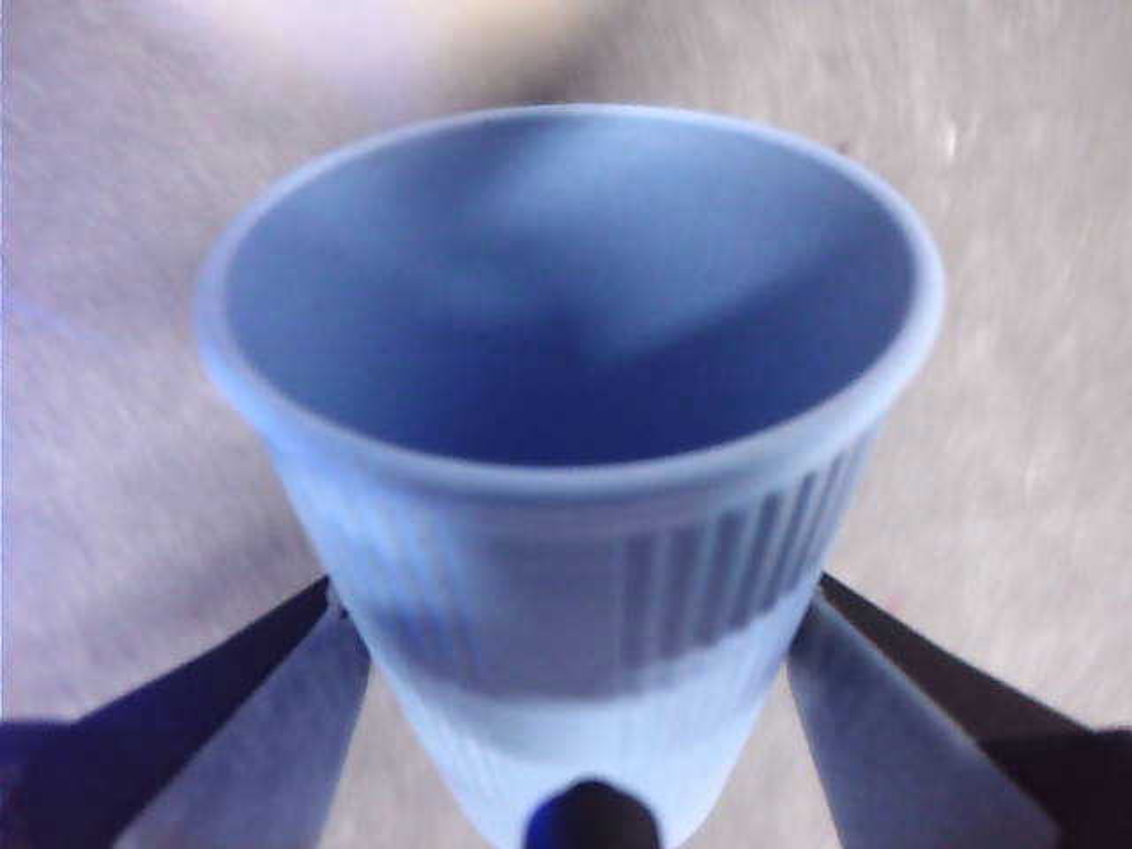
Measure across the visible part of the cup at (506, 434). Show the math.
Real span ≈ 9.8 cm
Opposite edges: (390, 684), (660, 107)
Apparent span = √((660 − 390)² + (684 − 107)²) = 637 px
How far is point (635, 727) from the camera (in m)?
0.099
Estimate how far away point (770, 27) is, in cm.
20.4
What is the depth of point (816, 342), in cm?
12.3
